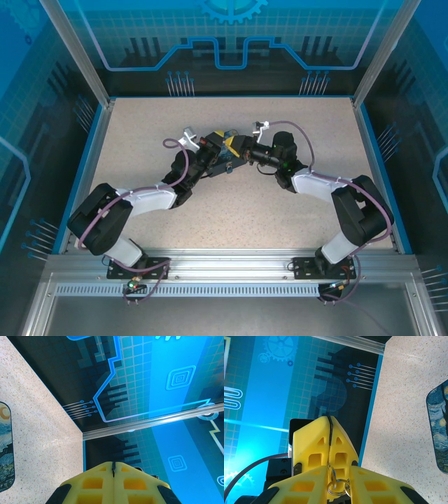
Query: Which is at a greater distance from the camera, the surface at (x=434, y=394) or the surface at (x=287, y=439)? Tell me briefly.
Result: The surface at (x=287, y=439), by depth.
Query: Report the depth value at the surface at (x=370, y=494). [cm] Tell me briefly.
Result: Somewhere near 5.9 centimetres.
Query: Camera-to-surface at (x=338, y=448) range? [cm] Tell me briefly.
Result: It's roughly 10.1 centimetres from the lens.
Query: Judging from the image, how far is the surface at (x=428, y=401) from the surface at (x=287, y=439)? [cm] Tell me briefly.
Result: About 61.2 centimetres apart.
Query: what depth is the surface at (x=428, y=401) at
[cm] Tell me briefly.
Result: The depth is 22.3 centimetres.
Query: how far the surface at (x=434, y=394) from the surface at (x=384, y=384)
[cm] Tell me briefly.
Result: ~37.7 centimetres
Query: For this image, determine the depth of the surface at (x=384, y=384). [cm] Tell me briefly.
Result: The camera is 56.9 centimetres from the surface at (x=384, y=384).
